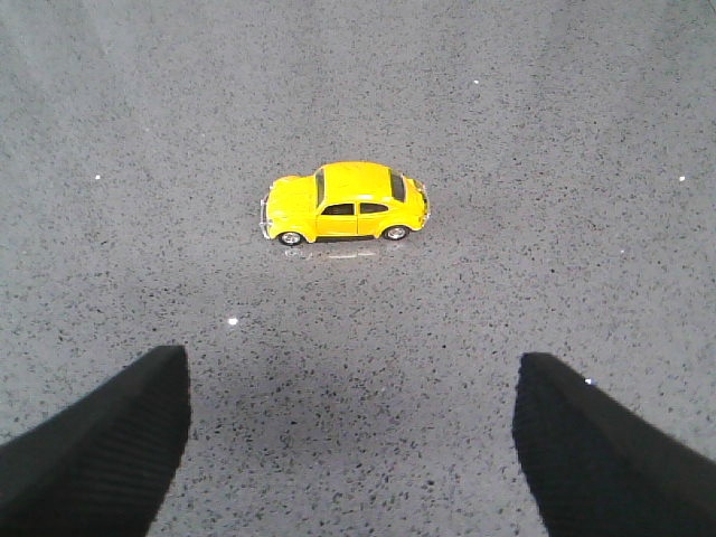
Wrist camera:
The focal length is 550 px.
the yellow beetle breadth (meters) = 0.047
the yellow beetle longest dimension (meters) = 0.109
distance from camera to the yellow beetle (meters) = 0.341
